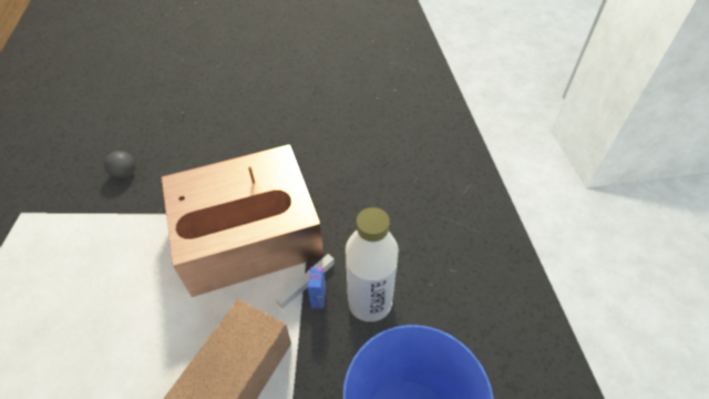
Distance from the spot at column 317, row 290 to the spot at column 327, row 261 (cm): 7
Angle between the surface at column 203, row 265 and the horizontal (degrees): 90
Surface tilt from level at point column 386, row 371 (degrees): 78
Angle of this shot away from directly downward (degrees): 39
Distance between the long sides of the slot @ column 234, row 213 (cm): 4
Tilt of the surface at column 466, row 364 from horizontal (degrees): 88
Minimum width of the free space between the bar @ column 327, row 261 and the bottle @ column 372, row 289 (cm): 4
